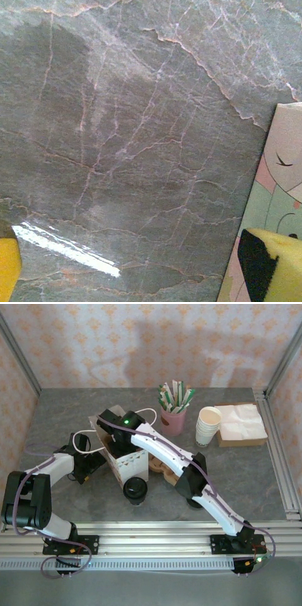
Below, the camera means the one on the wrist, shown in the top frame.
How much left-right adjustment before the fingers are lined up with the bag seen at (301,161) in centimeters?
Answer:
Just about 6.6 cm right.
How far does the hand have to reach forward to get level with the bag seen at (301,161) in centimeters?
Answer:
Still 1.5 cm.
